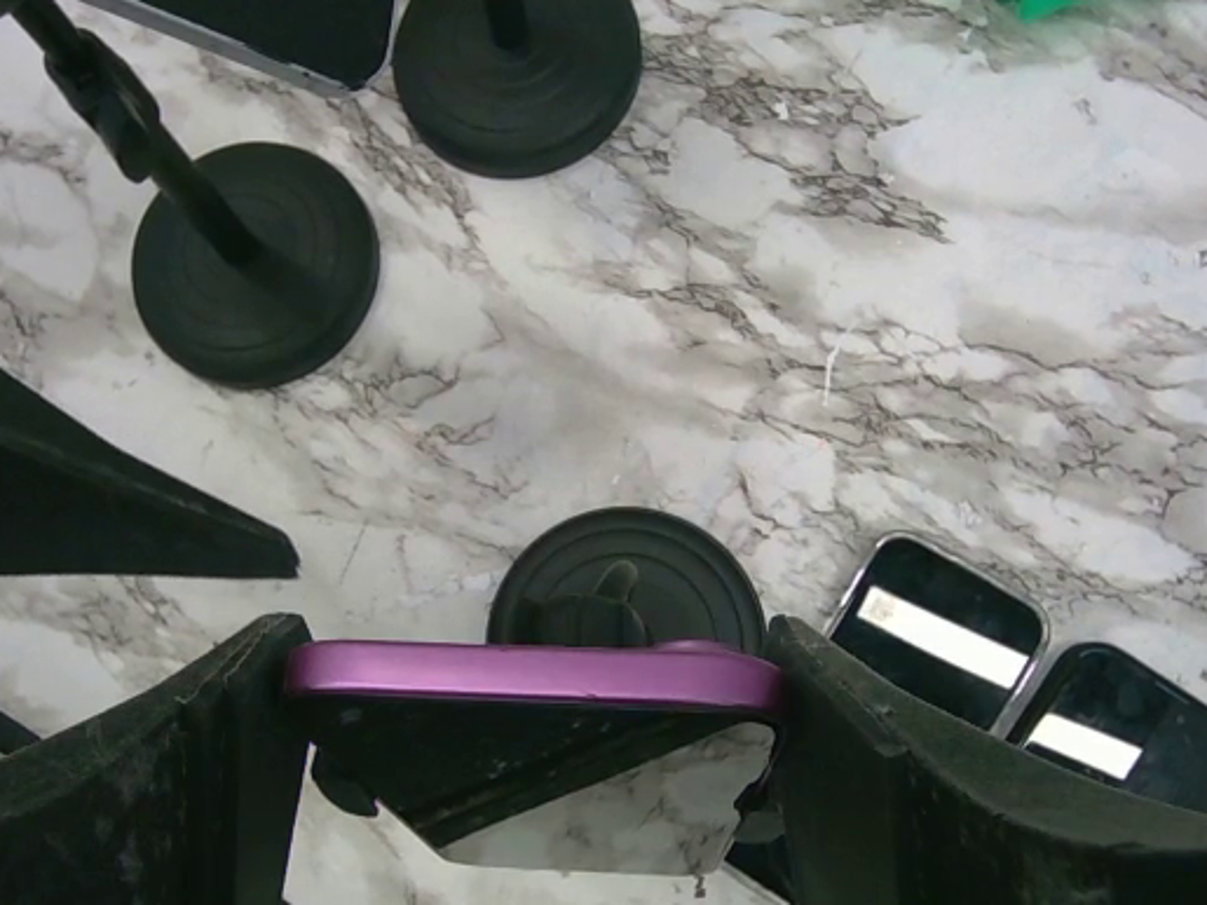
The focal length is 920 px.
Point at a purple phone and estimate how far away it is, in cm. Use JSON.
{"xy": [568, 760], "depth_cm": 13.5}
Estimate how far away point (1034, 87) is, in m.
0.392
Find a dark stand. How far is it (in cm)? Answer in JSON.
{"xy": [514, 48], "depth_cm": 39.6}
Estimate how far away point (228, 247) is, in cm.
38.3
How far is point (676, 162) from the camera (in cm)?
40.3
